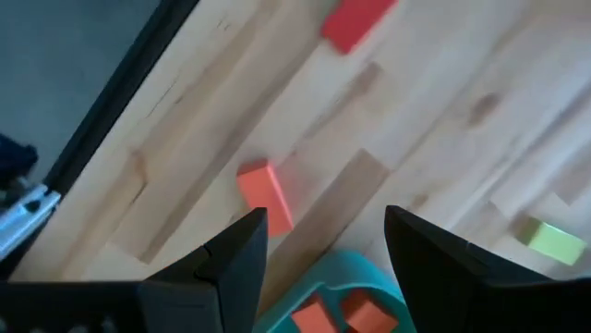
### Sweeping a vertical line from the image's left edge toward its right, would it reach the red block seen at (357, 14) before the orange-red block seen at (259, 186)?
no

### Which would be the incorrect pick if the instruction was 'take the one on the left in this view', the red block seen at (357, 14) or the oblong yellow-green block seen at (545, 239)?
the oblong yellow-green block

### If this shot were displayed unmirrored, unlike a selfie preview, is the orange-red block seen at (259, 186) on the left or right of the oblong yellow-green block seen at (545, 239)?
left

